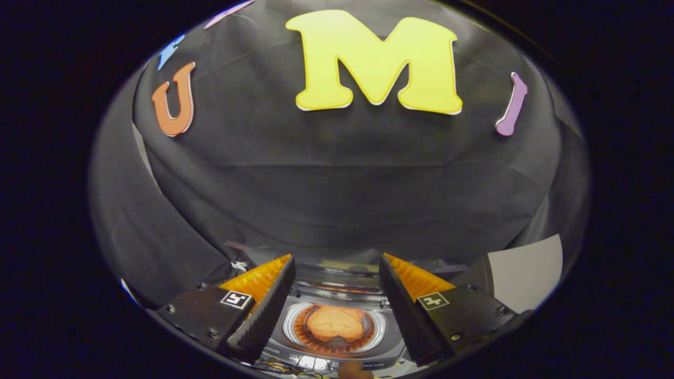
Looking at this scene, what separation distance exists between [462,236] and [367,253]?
58.4cm

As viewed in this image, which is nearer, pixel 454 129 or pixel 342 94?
pixel 342 94

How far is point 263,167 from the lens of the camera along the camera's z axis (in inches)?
18.48

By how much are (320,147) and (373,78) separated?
228mm

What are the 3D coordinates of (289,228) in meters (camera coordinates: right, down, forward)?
(-0.245, 0.198, 0.760)

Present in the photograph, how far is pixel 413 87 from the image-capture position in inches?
9.94

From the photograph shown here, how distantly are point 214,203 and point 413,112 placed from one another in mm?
871

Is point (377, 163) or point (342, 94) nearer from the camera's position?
point (342, 94)

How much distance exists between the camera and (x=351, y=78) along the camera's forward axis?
253 mm

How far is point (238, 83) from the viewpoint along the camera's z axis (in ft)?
0.817

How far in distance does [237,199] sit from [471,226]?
111.4cm

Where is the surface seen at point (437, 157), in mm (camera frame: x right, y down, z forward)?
(264, -111, 403)

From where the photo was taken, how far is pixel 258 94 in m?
0.282

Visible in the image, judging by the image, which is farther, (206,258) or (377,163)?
(206,258)

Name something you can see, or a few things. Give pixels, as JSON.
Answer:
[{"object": "plain grey panel", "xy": [524, 273]}, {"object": "crumpled orange cloth", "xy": [335, 324]}, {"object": "small grey top-loading washing machine", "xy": [388, 337]}]

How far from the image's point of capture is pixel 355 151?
1.329 ft

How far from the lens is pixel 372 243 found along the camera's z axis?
850mm

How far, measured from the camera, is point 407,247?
0.863 meters
